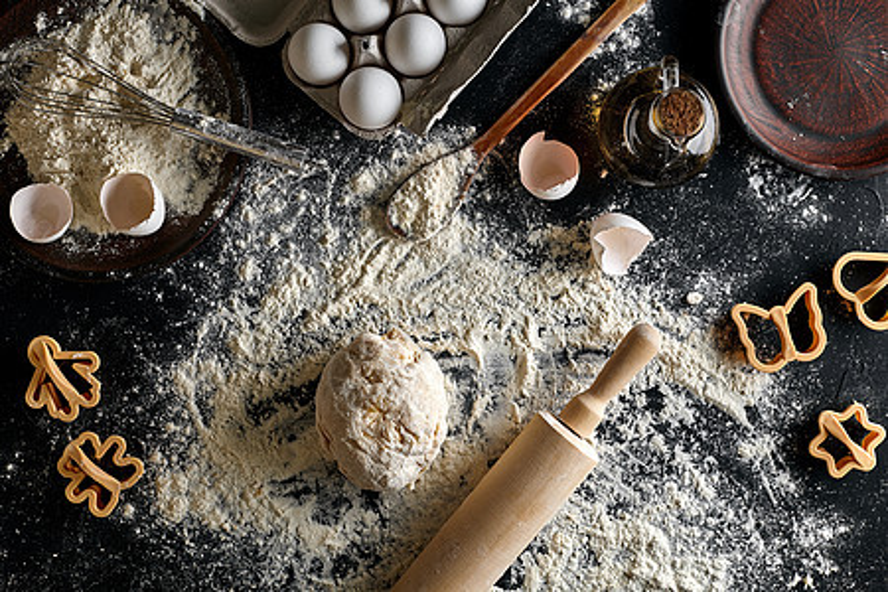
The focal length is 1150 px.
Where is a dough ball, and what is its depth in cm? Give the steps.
Position in the image: (381, 411)
Edge pixels: (381, 336), (381, 490)
Apparent size = 490 - 336 = 154 px
Physical size ≈ 10.5 cm
Depth = focal length · physical size / apparent size = 1150 · 10.5 / 154 = 78.4 cm
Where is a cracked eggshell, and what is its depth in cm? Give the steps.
Position in the image: (547, 168)
Edge pixels: (527, 141), (567, 194)
Apparent size = √((567 - 527)² + (194 - 141)²) = 66 px
Physical size ≈ 4.8 cm
Depth = focal length · physical size / apparent size = 1150 · 4.8 / 66 = 83.6 cm
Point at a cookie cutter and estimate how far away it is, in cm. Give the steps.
Position in the image: (784, 330)
Edge pixels: (742, 342), (821, 316)
Apparent size = √((821 - 742)² + (342 - 316)²) = 83 px
Physical size ≈ 6.0 cm
Depth = focal length · physical size / apparent size = 1150 · 6.0 / 83 = 83.1 cm
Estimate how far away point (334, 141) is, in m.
0.839
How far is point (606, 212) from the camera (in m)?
0.847
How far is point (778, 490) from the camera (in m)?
0.846
